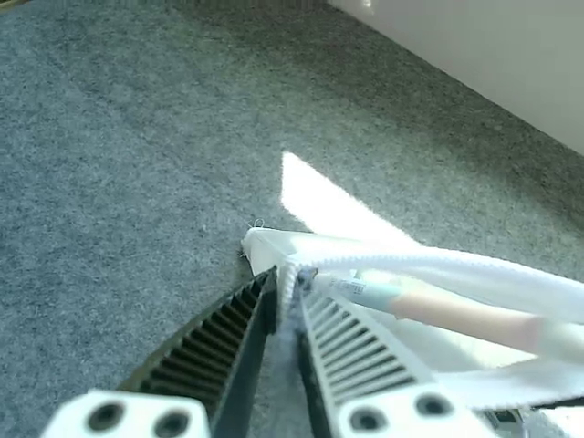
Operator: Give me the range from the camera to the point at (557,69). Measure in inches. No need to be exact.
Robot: I'd estimate 16 inches.
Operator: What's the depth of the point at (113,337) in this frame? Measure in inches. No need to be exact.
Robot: 10 inches or so.
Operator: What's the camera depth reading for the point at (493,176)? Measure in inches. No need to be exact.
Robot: Estimated at 16 inches.
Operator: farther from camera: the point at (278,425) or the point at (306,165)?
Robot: My answer is the point at (306,165).
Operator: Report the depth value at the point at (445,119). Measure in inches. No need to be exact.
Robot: 17 inches, roughly.
